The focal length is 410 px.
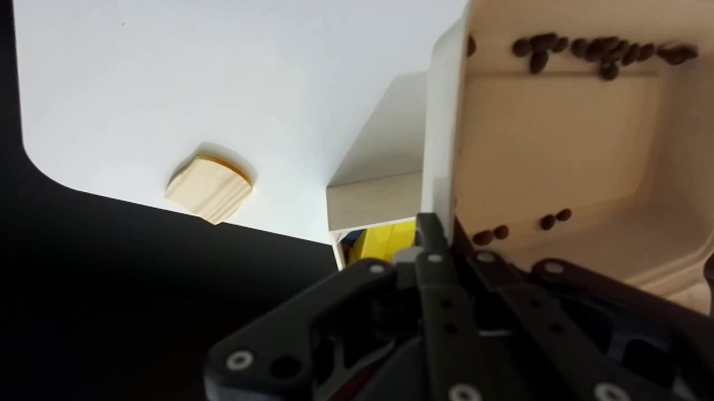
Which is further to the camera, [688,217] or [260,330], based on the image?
[688,217]

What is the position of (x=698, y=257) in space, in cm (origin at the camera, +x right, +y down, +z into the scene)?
(19.7, 3.3, 23.5)

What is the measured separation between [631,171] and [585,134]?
0.054 m

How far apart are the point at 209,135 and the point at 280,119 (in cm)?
6.6

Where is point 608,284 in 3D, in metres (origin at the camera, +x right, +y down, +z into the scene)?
(0.069, 0.023, 0.112)

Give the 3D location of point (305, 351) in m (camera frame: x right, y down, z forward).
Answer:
(-0.011, 0.033, 0.090)

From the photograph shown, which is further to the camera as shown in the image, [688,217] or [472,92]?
[688,217]

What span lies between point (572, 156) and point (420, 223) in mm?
125

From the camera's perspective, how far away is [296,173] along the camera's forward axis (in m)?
0.406

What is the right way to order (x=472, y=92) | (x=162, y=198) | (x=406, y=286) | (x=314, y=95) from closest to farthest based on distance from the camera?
(x=406, y=286), (x=472, y=92), (x=314, y=95), (x=162, y=198)

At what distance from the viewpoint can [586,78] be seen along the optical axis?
21.7cm

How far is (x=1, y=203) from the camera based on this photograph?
650 mm

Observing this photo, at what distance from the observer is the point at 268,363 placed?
85 mm

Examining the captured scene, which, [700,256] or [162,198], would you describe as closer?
[700,256]

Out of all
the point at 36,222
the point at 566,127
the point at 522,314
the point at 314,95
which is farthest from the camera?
the point at 36,222

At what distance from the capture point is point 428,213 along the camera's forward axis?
0.172m

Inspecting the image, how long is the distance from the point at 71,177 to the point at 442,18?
360 millimetres

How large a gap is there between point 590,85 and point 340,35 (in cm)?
18.2

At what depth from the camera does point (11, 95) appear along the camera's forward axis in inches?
13.74

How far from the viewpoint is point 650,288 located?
0.709 ft

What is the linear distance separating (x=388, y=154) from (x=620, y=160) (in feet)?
0.667

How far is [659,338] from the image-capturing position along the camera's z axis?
0.095 m

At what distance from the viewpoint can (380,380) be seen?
0.083 m
